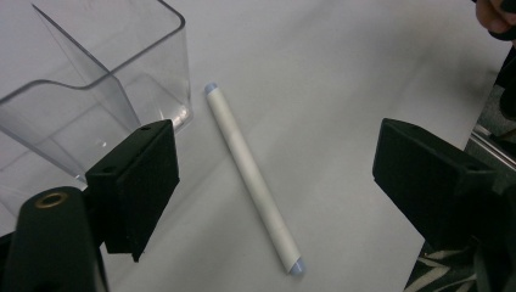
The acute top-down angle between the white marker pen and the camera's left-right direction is 64°.
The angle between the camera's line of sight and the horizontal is 65°.
